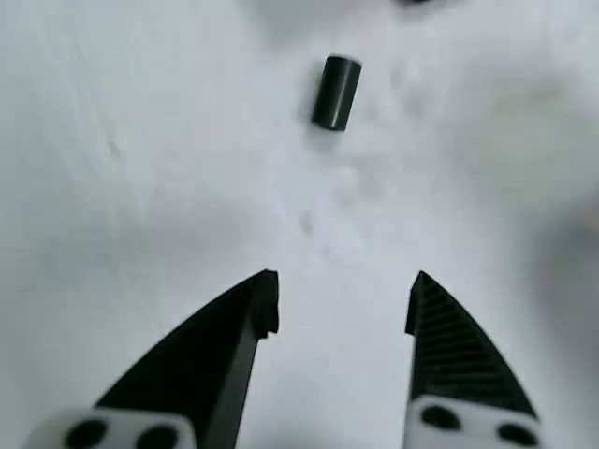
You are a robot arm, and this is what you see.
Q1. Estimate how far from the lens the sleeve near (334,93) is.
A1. Approximately 21.3 centimeters.

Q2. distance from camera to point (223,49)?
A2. Approximately 23.8 centimeters.

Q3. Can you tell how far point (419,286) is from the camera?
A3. Approximately 12.2 centimeters.

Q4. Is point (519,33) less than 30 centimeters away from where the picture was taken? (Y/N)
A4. Y.

